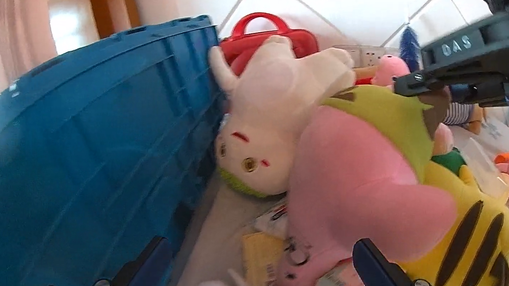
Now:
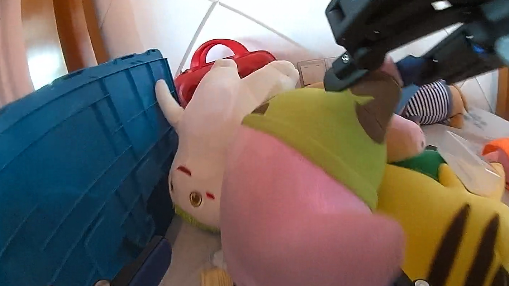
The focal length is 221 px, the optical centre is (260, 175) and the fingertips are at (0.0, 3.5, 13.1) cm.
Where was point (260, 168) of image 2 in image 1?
[352, 146]
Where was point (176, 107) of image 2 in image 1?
[229, 75]
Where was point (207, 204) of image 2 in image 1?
[260, 171]
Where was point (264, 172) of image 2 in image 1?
[355, 150]
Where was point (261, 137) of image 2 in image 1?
[353, 121]
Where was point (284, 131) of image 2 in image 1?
[373, 119]
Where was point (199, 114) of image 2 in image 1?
[259, 85]
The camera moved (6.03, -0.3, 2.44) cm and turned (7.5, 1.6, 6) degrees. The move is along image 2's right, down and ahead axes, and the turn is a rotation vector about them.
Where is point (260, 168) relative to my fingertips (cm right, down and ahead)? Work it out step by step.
Same point in image 1: (352, 146)
Lens distortion: too large to triangulate
Estimated depth ≈ 11.6 cm
Right of the camera = (x - centre x) · depth / focal length = (260 - 260) · 11.6 / 221 = 0.0 cm
Down from the camera = (y - centre y) · depth / focal length = (168 - 175) · 11.6 / 221 = -0.4 cm
Offset = (right, down, depth) - fingertips = (0.0, -0.4, 11.6) - (0.0, 3.5, 13.1) = (0.0, -3.9, -1.5) cm
Would the fingertips close on that exact spot? no
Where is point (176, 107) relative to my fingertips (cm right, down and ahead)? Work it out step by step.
Same point in image 1: (229, 75)
Lens distortion: too large to triangulate
Estimated depth ≈ 31.4 cm
Right of the camera ≈ -13.0 cm
Down from the camera ≈ -10.6 cm
Offset = (right, down, depth) - fingertips = (-13.0, -10.6, 31.4) - (0.0, 3.5, 13.1) = (-13.0, -14.1, 18.3) cm
Would the fingertips close on that exact spot? no
